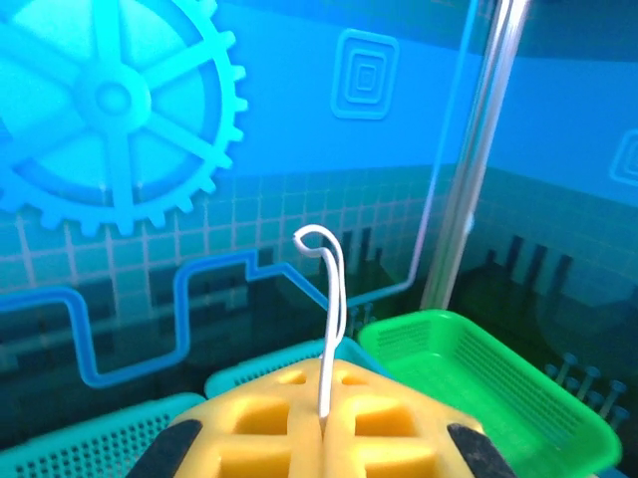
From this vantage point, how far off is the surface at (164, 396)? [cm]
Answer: approx. 55.0 cm
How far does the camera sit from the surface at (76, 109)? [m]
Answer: approx. 0.365 m
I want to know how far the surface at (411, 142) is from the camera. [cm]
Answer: approx. 65.3 cm
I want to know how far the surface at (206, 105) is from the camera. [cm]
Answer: approx. 43.6 cm
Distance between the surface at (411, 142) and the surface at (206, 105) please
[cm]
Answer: approx. 35.6 cm
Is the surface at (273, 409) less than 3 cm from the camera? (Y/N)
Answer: N
